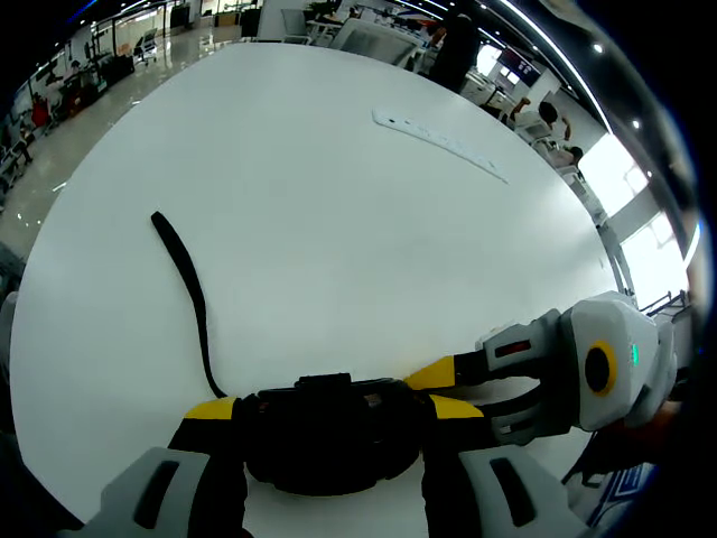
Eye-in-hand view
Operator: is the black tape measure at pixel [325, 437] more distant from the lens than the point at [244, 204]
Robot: No
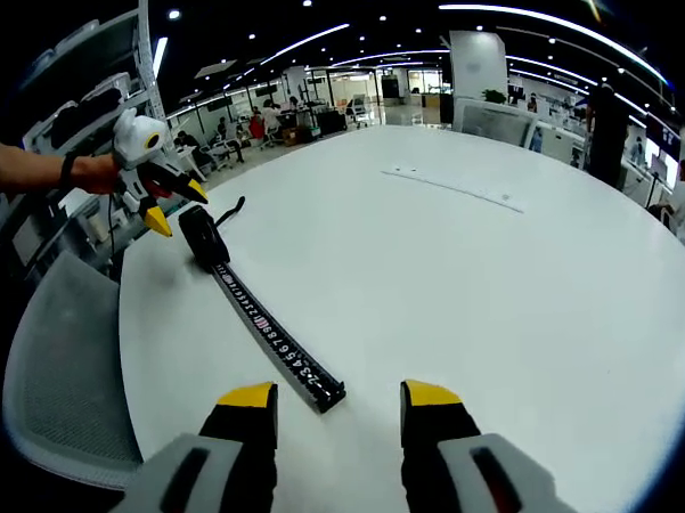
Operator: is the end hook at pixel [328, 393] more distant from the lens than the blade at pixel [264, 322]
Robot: No
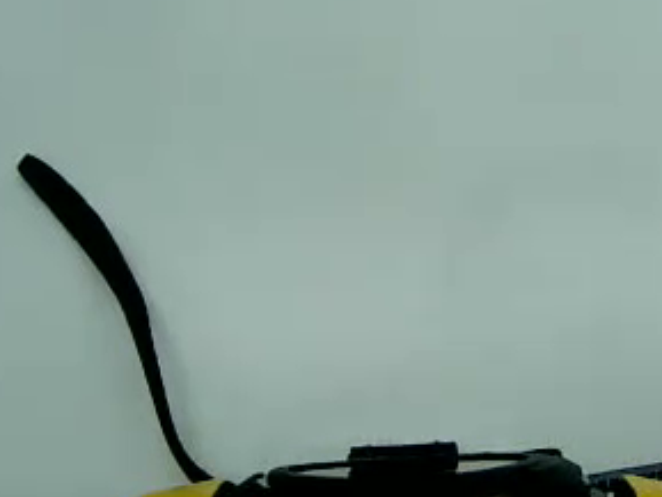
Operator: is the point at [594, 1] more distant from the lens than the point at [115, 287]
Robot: Yes
